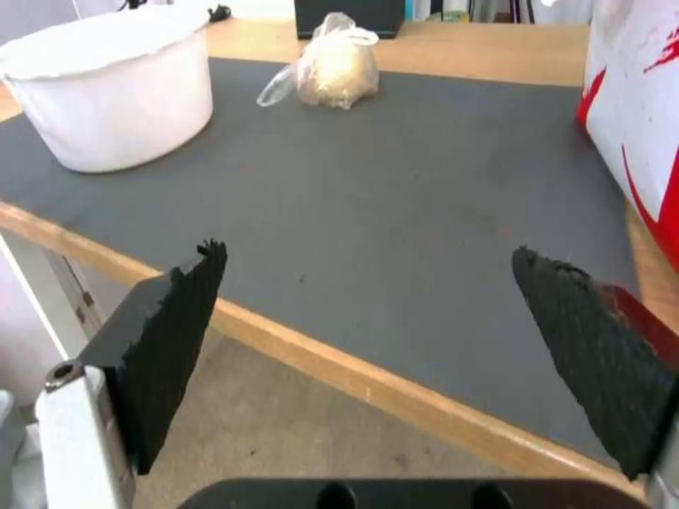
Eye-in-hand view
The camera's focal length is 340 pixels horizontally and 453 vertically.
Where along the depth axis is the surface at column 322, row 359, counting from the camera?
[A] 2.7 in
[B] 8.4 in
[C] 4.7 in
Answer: B
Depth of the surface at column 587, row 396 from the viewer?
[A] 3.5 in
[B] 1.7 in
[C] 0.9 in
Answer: A
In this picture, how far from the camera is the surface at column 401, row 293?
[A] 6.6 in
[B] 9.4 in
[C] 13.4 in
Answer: B
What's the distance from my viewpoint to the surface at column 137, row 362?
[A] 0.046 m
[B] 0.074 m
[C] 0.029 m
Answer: B
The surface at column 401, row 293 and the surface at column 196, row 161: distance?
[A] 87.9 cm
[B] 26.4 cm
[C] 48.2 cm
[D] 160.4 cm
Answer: B
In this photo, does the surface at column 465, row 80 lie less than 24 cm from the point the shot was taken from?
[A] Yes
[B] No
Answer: B
